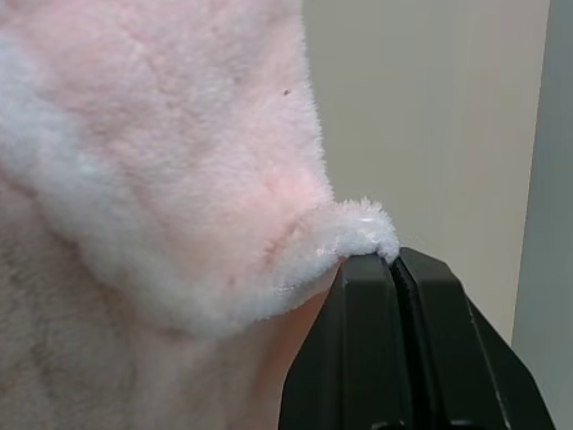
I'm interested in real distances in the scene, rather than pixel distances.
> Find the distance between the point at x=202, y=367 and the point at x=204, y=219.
~2.6cm
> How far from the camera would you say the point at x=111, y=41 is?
~7.2cm
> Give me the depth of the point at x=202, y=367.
~9.1cm
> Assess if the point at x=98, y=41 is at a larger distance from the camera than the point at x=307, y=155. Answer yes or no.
no
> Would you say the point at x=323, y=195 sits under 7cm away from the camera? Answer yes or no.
no
